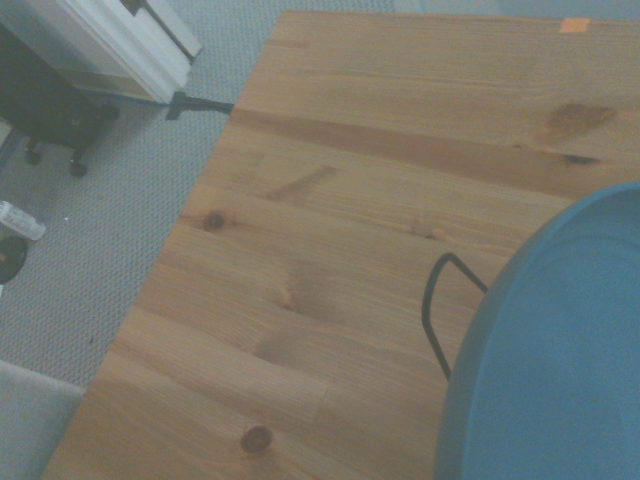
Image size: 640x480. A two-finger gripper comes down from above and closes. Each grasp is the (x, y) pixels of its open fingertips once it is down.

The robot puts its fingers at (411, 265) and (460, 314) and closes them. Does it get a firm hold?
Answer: Yes

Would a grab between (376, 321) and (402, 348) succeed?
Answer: No

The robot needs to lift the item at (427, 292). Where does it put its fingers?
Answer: [[421, 277], [449, 302]]

